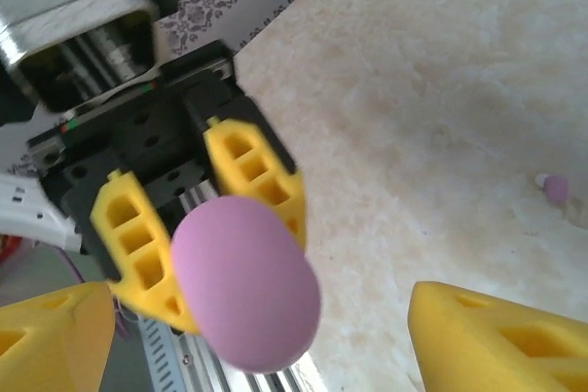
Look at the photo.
The width of the pink disc is 3.9 cm.
Seen from the camera, the pink disc lies at a depth of 12.4 cm.
